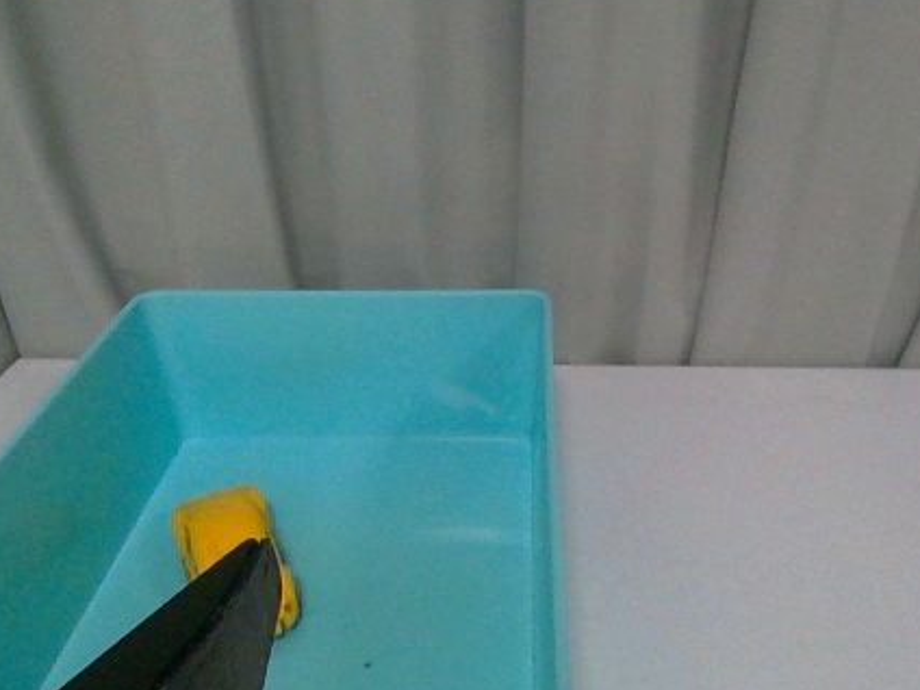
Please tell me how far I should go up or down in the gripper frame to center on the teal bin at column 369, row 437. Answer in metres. 0.231 m down
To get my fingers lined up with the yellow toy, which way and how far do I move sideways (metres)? 0.156 m to the left
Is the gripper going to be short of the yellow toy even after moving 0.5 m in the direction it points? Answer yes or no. No
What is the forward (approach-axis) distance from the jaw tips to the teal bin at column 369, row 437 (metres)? 0.355 m
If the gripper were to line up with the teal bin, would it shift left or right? Left
